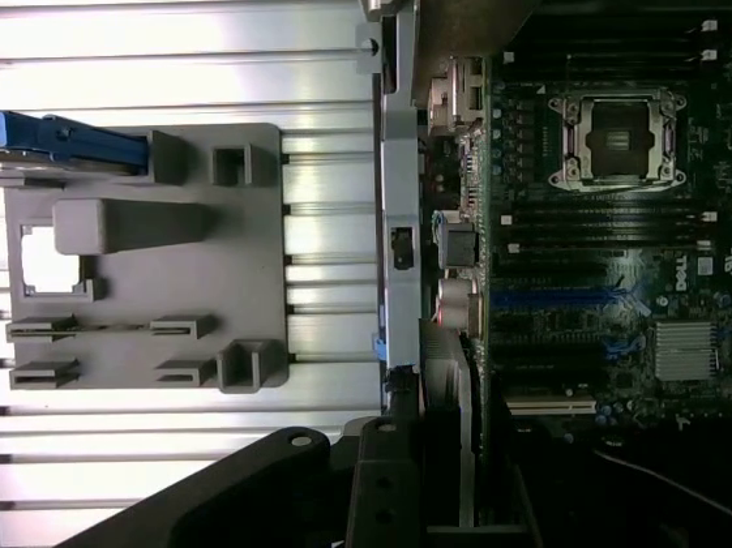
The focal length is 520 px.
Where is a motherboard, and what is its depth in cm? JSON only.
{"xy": [633, 182], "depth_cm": 38.0}
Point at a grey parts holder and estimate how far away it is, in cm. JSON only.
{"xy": [187, 255], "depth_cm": 40.3}
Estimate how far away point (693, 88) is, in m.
0.377
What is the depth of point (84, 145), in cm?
29.5
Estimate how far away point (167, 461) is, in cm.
42.0
